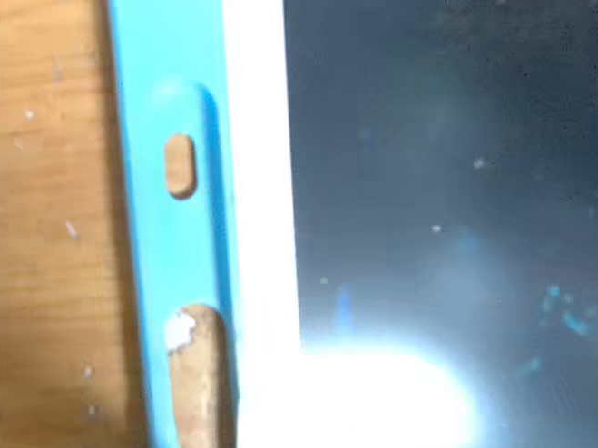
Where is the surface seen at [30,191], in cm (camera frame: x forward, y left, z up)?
(8.0, 3.7, 0.4)

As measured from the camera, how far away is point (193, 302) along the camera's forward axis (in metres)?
0.091

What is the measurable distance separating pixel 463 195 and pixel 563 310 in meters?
0.025

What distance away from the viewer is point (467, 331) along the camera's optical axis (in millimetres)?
109

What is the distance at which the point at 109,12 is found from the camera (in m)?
0.081

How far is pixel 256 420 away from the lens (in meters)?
0.097

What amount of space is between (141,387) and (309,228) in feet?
0.111

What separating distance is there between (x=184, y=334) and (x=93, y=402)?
17 millimetres

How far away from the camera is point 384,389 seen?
0.344ft

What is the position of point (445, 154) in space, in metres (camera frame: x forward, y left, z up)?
(0.102, -0.020, 0.010)

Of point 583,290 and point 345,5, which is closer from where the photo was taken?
point 345,5

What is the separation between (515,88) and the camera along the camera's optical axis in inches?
4.11

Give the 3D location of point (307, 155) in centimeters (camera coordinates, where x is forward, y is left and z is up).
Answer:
(9.4, 0.0, 0.9)

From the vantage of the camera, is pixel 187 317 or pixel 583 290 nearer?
pixel 187 317

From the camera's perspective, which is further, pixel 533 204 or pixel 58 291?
pixel 533 204

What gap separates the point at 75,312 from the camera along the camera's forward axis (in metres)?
0.085

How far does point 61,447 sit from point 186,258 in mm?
33

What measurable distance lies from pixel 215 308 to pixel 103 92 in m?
0.034

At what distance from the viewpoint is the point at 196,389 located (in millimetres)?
94

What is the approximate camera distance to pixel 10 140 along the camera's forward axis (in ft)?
0.255

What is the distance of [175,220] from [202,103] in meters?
0.016
